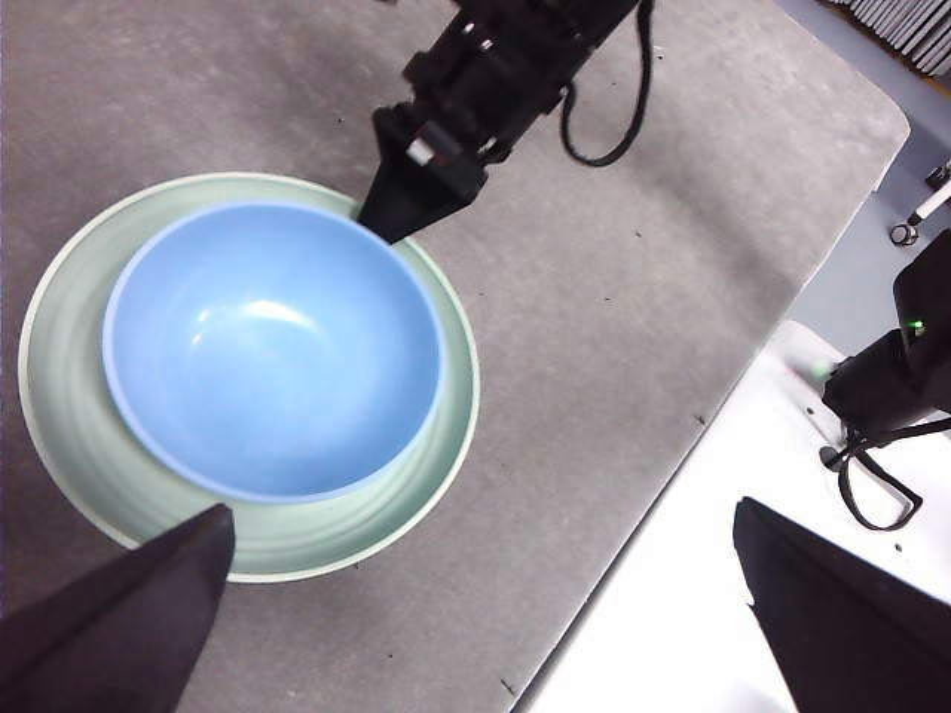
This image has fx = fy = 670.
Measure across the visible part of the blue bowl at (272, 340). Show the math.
True span ≈ 15.3 cm
Edge pixels: (103, 352), (442, 352)
Apparent span = 442 - 103 = 339 px
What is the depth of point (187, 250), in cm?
32.2
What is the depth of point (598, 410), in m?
0.434
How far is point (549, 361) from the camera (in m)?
0.440
